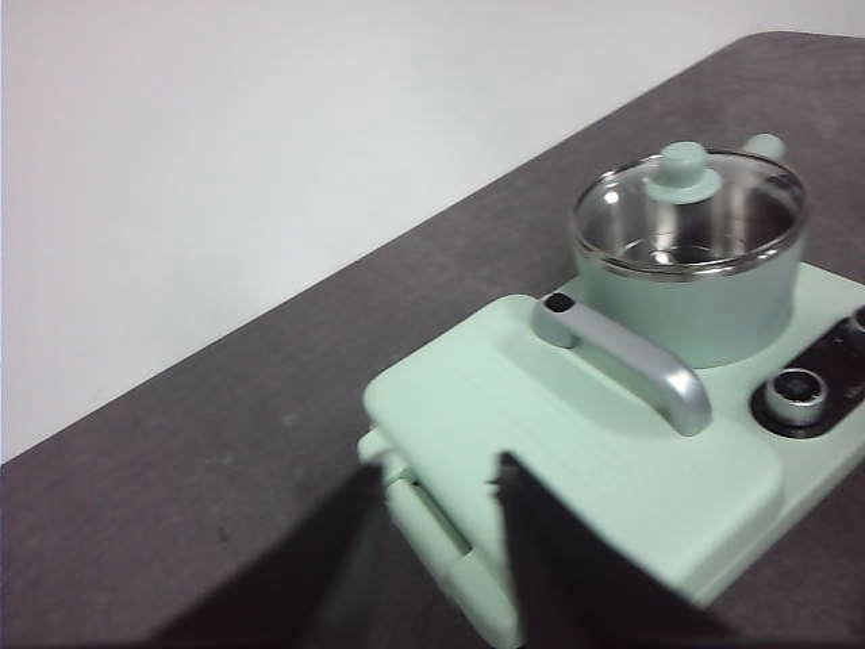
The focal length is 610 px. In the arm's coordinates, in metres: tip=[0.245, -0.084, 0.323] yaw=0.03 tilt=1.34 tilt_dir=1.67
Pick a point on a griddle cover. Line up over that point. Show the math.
Griddle cover: at (568, 459)
Going straight down, the gripper lands: below the picture
Error right in the picture ≈ 0.014 m
Error up in the picture ≈ 0.173 m
Picture right, in the arm's axes = (cos(yaw), sin(yaw)) = (cos(0.03), sin(0.03)) = (1.000, 0.030)
Picture up, in the arm's axes = (-sin(yaw), cos(yaw)) = (-0.030, 1.000)
Move = error right · picture right + error up · picture up = 0.014 · (1.000, 0.030) + 0.173 · (-0.030, 1.000) = (0.009, 0.173) m
Target = tip + move = (0.245, -0.084) + (0.009, 0.173) = (0.254, 0.089) m
Length of the move = √(0.009² + 0.173²) = 0.173 m
Lined up to begin with (within 0.02 m)? 0.173 ≥ 0.02, so no
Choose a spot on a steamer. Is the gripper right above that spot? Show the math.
Steamer: at (696, 291)
Going straight down, the gripper lands: below the picture
Error right in the picture ≈ 0.119 m
Error up in the picture ≈ 0.249 m
Picture right, in the arm's axes = (cos(yaw), sin(yaw)) = (cos(0.03), sin(0.03)) = (1.000, 0.030)
Picture up, in the arm's axes = (-sin(yaw), cos(yaw)) = (-0.030, 1.000)
Move = error right · picture right + error up · picture up = 0.119 · (1.000, 0.030) + 0.249 · (-0.030, 1.000) = (0.112, 0.253) m
Target = tip + move = (0.245, -0.084) + (0.112, 0.253) = (0.357, 0.169) m
Length of the move = √(0.112² + 0.253²) = 0.277 m
Lined up (within 0.02 m)? 0.277 ≥ 0.02, so no
